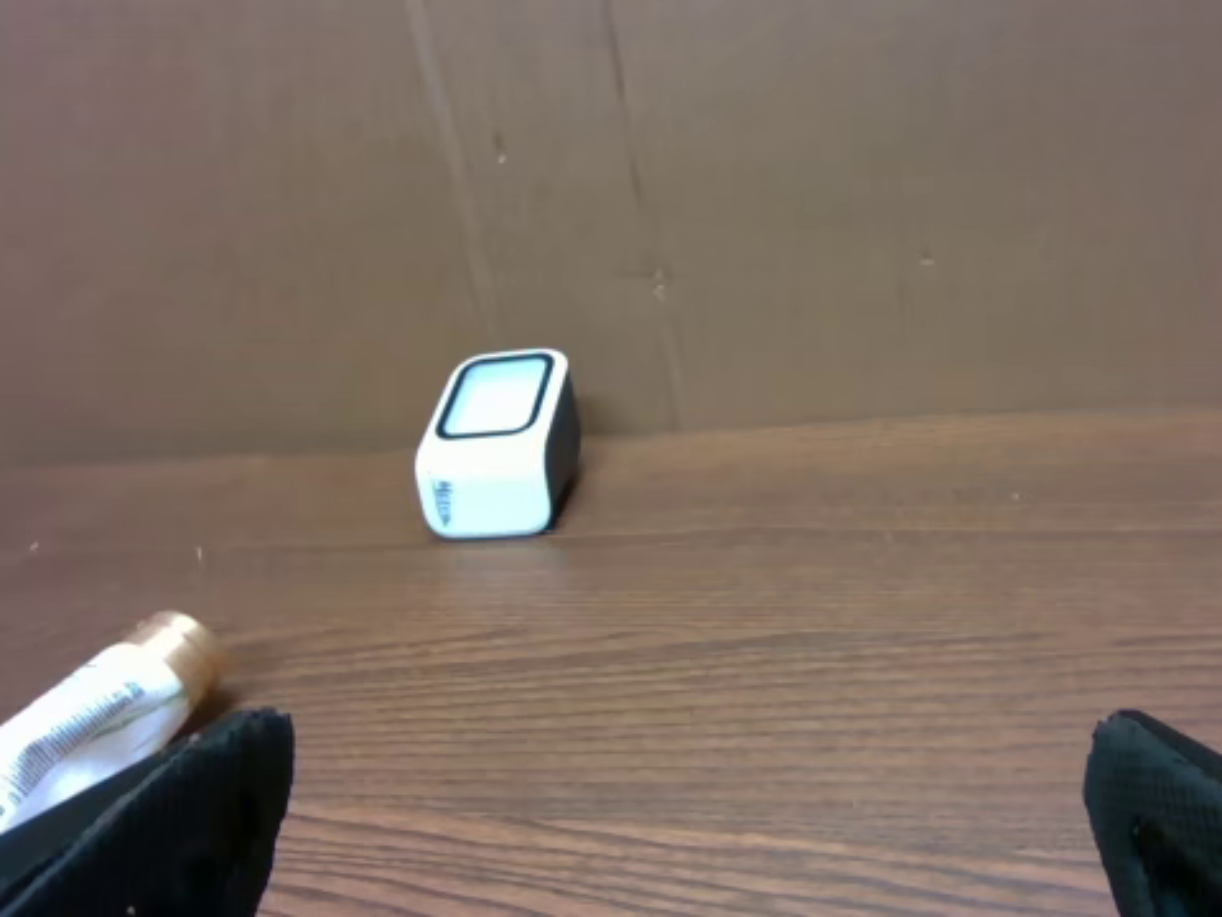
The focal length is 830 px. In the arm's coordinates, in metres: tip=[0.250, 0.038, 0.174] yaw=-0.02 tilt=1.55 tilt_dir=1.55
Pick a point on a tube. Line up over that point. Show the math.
Tube: pixel (110, 714)
Spot straight below the gripper: below the picture
Offset right in the picture ≈ -0.281 m
Offset up in the picture ≈ 0.205 m
Picture right, in the arm's axes = (cos(yaw), sin(yaw)) = (cos(-0.02), sin(-0.02)) = (1.000, -0.020)
Picture up, in the arm's axes = (-sin(yaw), cos(yaw)) = (0.020, 1.000)
Move = offset right × picture right + offset up × picture up = -0.281 × (1.000, -0.020) + 0.205 × (0.020, 1.000) = (-0.277, 0.211) m
New position = tip + move = (0.250, 0.038) + (-0.277, 0.211) = (-0.027, 0.249) m
Distance to move = √((-0.277)² + 0.211²) = 0.348 m
Lined up to begin with (within 0.02 m)? 0.348 ≥ 0.02, so no
